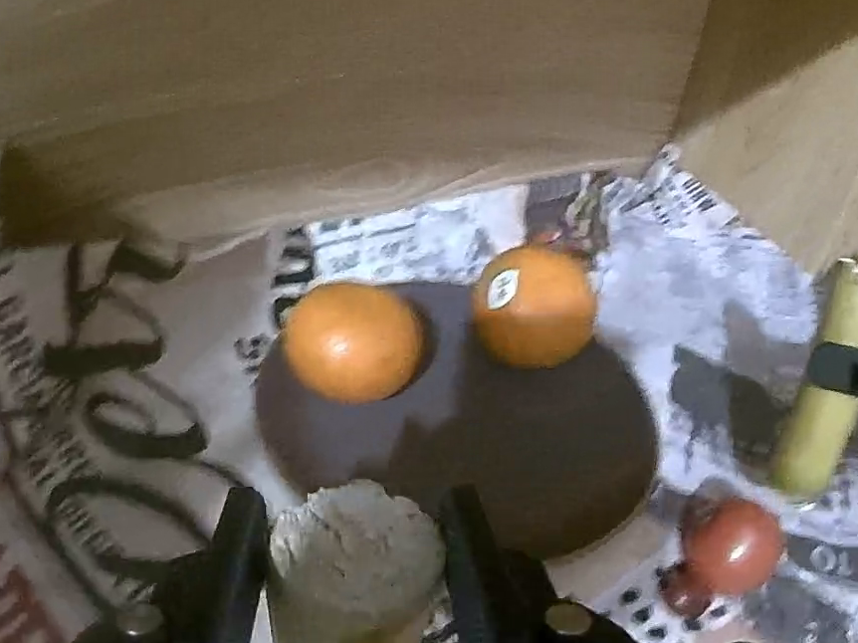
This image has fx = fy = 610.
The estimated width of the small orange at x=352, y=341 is 6.4 centimetres.
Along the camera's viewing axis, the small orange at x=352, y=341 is 26.8 centimetres out.
